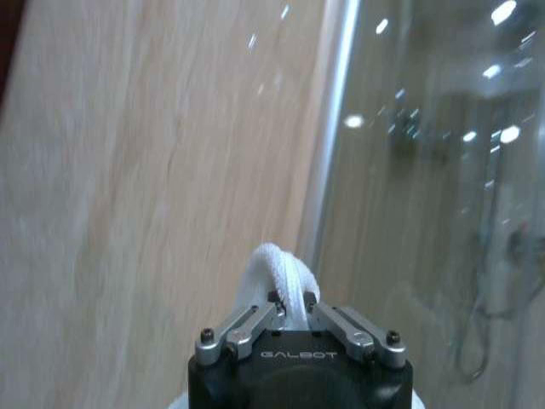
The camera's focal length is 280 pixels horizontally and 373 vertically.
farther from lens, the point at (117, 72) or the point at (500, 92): point at (500, 92)
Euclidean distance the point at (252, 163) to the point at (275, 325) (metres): 0.283
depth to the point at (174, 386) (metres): 0.351
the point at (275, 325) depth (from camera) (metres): 0.152
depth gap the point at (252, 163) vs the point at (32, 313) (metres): 0.189
